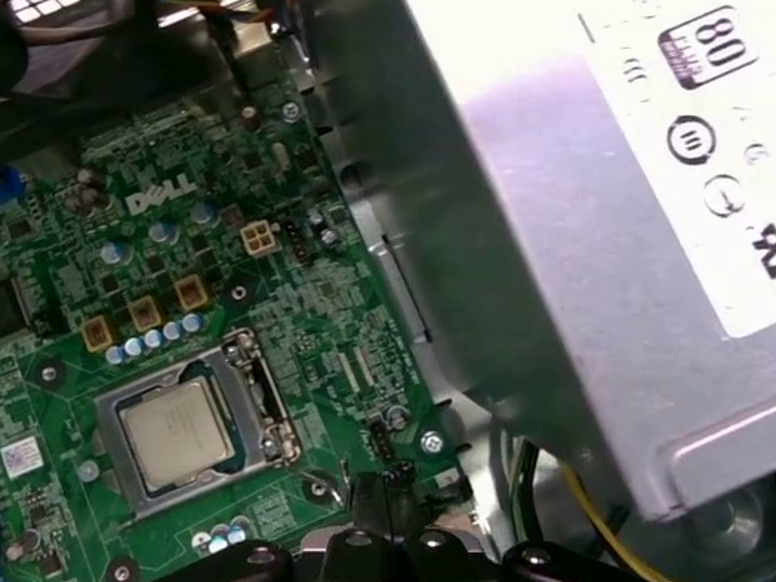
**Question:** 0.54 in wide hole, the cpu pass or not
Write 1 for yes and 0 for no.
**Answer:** 0

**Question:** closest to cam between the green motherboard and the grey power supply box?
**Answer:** the grey power supply box

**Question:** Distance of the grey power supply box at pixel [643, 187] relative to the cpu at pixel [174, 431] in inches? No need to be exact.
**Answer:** 7 in

